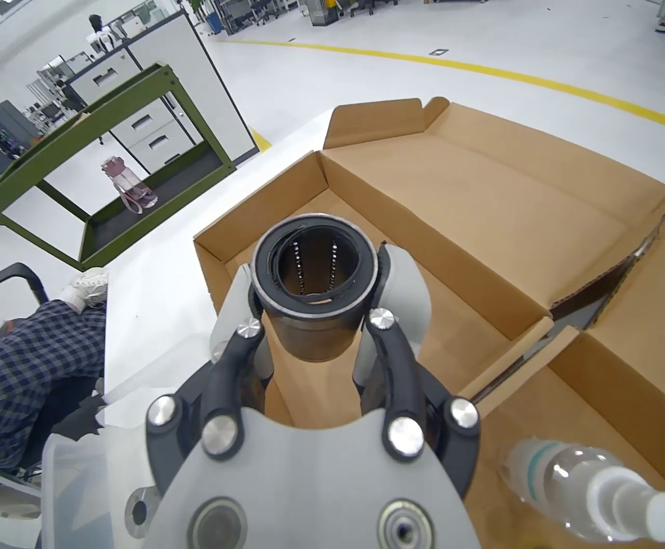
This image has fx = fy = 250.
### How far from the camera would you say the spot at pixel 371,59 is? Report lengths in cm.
218.9 centimeters

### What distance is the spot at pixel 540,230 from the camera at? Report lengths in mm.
204 millimeters

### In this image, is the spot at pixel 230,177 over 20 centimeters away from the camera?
yes

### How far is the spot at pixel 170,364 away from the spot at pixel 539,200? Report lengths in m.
0.399 meters

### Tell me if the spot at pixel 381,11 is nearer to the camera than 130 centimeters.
no

